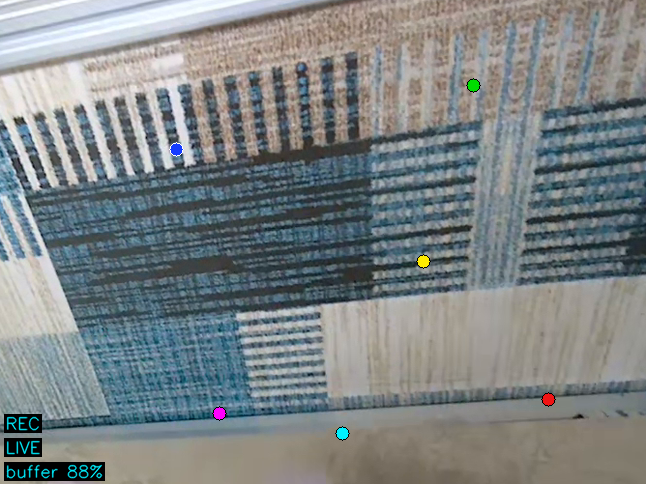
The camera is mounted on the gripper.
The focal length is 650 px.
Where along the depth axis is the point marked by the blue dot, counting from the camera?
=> 451 mm
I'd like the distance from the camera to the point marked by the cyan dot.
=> 593 mm
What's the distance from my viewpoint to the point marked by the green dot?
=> 452 mm
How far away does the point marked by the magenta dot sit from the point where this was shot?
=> 630 mm
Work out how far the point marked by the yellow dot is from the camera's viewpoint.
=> 540 mm
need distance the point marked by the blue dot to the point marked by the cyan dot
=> 284 mm
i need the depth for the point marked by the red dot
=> 629 mm
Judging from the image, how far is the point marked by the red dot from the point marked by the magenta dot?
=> 281 mm
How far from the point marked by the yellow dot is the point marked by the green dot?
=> 138 mm
